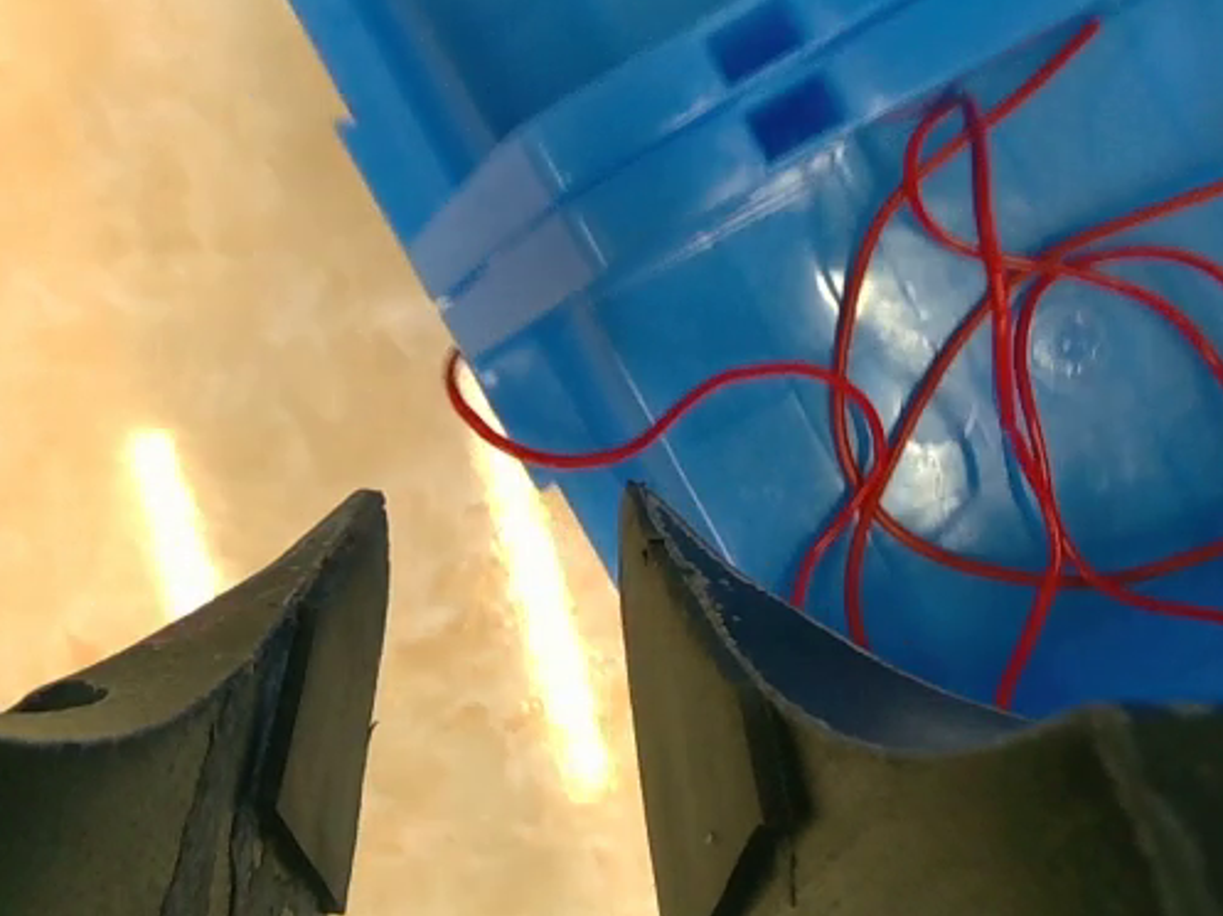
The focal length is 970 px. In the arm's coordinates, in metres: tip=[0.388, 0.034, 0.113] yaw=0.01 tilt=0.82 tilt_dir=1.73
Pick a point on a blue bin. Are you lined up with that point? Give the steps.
Blue bin: at (631, 23)
Going straight down, the gripper lands at: (541, 466)
Error right in the picture: about 0.014 m
Error up in the picture: about 0.099 m
Picture right, in the arm's axes = (cos(yaw), sin(yaw)) = (cos(0.01), sin(0.01)) = (1.000, 0.010)
Picture up, in the arm's axes = (-sin(yaw), cos(yaw)) = (-0.010, 1.000)
Move = error right * picture right + error up * picture up = 0.014 * (1.000, 0.010) + 0.099 * (-0.010, 1.000) = (0.013, 0.099) m
New position = tip + move = (0.388, 0.034) + (0.013, 0.099) = (0.401, 0.133) m
Distance to move = sqrt(0.013^2 + 0.099^2) = 0.100 m
Lined up (within 0.02 m)? 0.100 >= 0.02, so no
